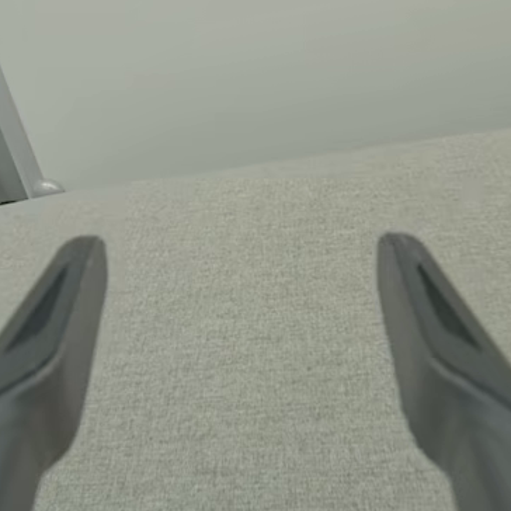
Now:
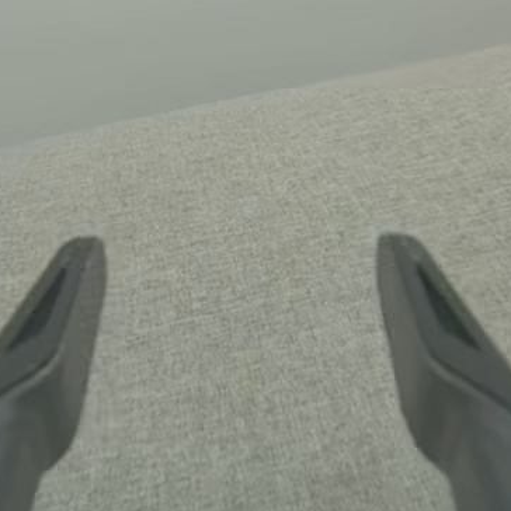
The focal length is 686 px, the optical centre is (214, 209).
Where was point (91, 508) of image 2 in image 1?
hidden
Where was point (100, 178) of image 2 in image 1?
[388, 179]
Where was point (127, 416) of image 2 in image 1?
hidden
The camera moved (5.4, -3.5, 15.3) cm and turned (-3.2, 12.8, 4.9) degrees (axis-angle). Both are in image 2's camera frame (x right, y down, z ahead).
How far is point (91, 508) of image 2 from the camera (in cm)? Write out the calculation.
In image 1: hidden, so can't triangulate
Estimated depth ≈ 15.2 cm
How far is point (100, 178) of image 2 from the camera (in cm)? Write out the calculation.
In image 1: (388, 179)
Lens distortion: small
With the camera's turn undone = (388, 179) rotated by (3.2, -12.8, -4.9) degrees = (227, 134)
Shift in x = 227 - 100 = 127 px
Pixels from centre = 227 - 214 = 13 px
Depth = (focal length · move right - pixels from centre · move ahead) / shift = (686 · 5.4 - 13 · 15.3) / 127 = (3704.4 - 198.9) / 127 = 3505.5 / 127 = 27.6 cm
